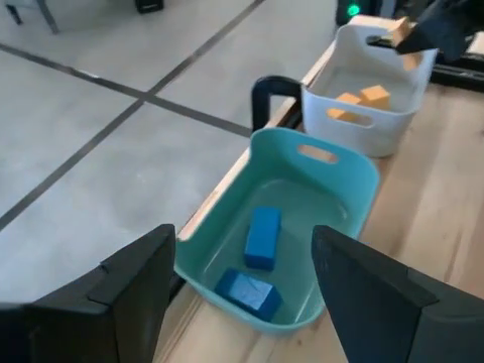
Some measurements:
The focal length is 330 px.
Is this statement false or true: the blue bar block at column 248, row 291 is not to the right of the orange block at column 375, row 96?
true
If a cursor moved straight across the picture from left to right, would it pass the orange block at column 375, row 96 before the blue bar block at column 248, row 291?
no
